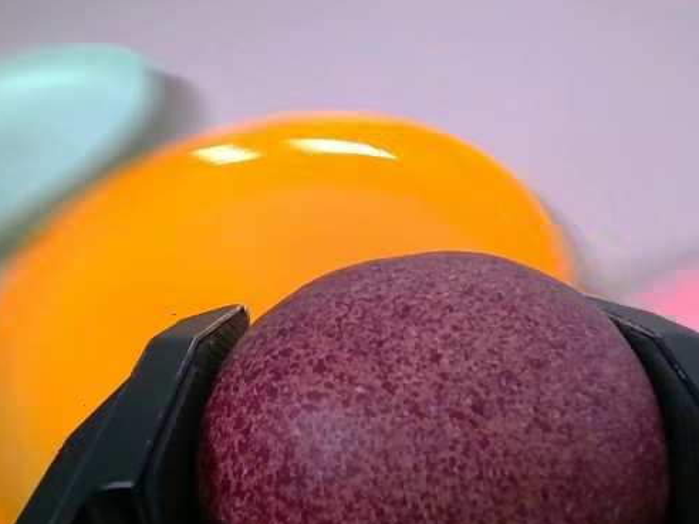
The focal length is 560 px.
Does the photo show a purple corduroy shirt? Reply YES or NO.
NO

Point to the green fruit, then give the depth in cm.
I can't find the green fruit in this picture.

Find a dark red fruit and give the pixel.
x=431, y=443

